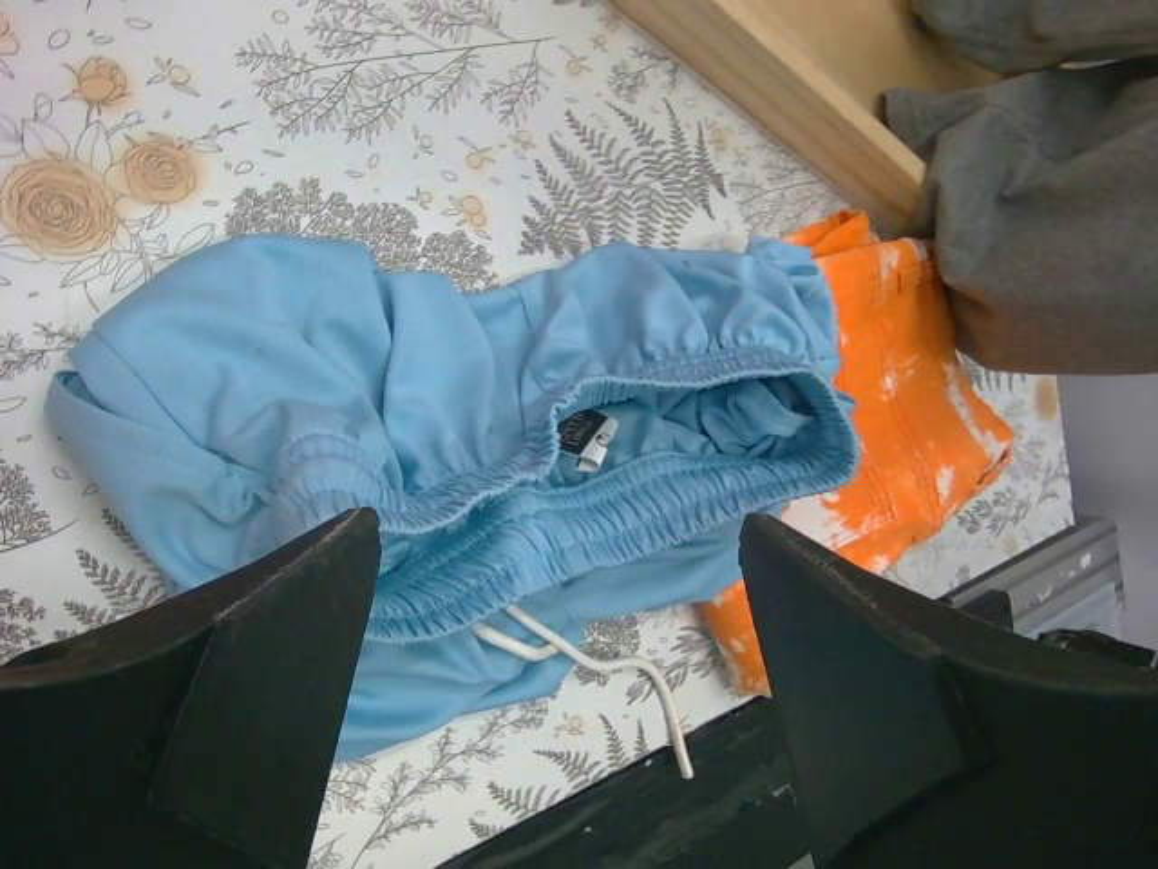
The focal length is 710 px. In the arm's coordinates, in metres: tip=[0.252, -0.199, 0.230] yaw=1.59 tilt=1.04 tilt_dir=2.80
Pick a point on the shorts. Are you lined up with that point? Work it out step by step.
Shorts: pixel (545, 455)
Spot straight below the gripper: (391, 508)
Error right in the image ≈ 0.066 m
Error up in the image ≈ 0.021 m
Image right, in the arm's axes = (cos(yaw), sin(yaw)) = (cos(1.59), sin(1.59)) = (-0.019, 1.000)
Image up, in the arm's axes = (-sin(yaw), cos(yaw)) = (-1.000, -0.019)
Move = error right × image right + error up × image up = 0.066 × (-0.019, 1.000) + 0.021 × (-1.000, -0.019) = (-0.022, 0.066) m
Goal = tip + move = (0.252, -0.199) + (-0.022, 0.066) = (0.230, -0.133) m
Distance to move = √((-0.022)² + 0.066²) = 0.070 m
Lined up (within 0.02 m)? 0.070 ≥ 0.02, so no
